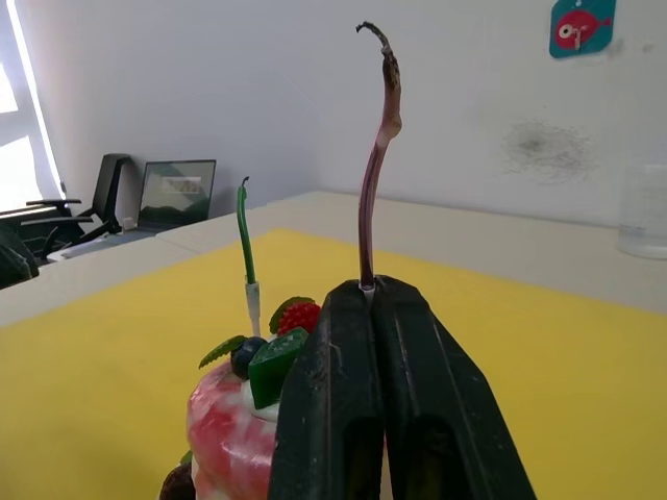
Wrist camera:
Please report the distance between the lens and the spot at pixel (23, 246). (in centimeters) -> The spot at pixel (23, 246) sits about 12.7 cm away.
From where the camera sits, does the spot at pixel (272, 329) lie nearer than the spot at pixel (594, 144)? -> yes
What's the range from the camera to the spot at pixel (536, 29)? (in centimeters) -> Somewhere near 52.9 cm.
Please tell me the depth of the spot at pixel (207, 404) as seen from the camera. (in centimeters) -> Close to 13.8 cm.
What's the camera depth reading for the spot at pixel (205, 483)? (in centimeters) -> Somewhere near 12.9 cm.
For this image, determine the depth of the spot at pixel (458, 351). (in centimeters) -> Roughly 6.9 cm.
